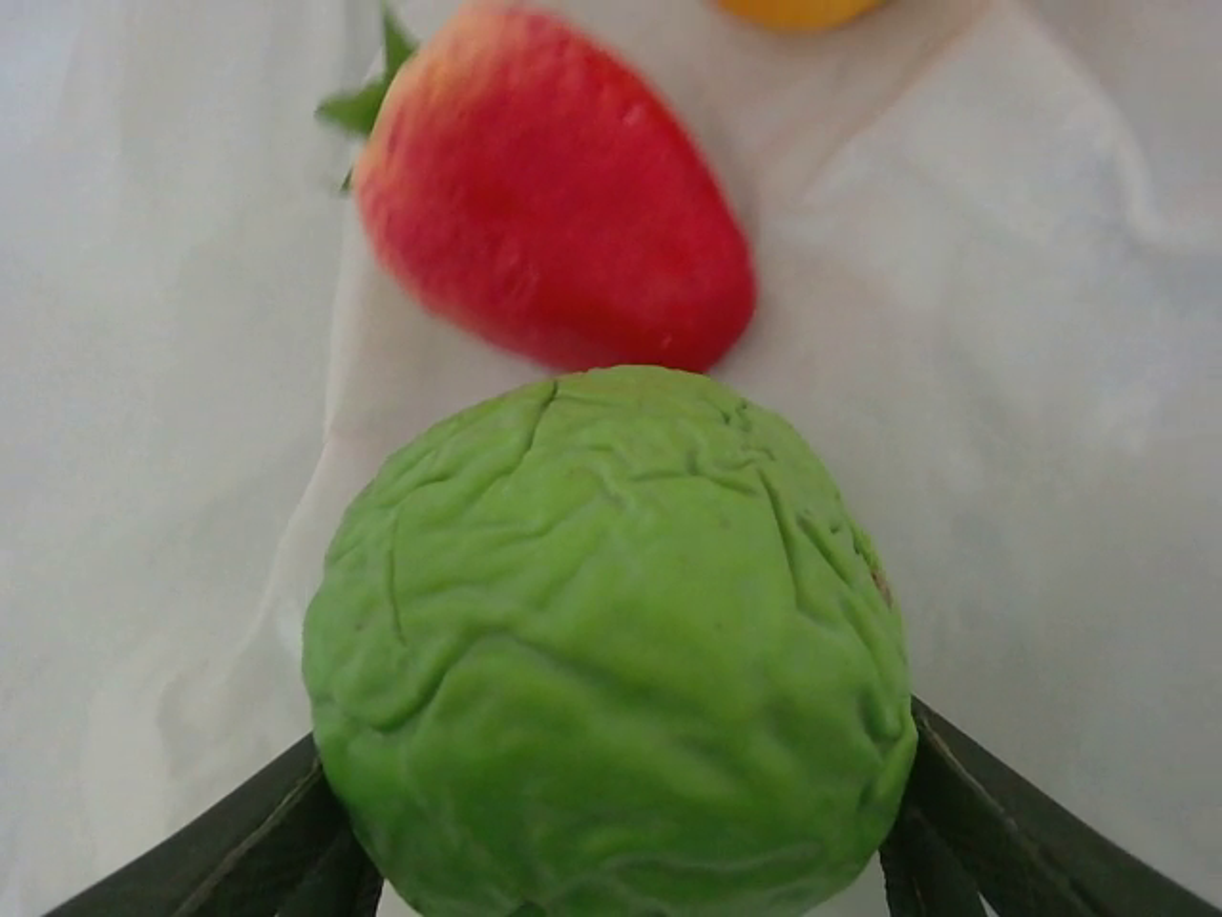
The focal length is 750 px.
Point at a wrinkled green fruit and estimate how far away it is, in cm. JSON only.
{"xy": [611, 650], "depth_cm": 6.5}
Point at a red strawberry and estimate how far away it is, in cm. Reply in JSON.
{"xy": [554, 211], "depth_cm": 12.5}
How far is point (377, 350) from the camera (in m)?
0.184
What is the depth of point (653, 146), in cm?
12.4
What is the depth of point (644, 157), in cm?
12.4
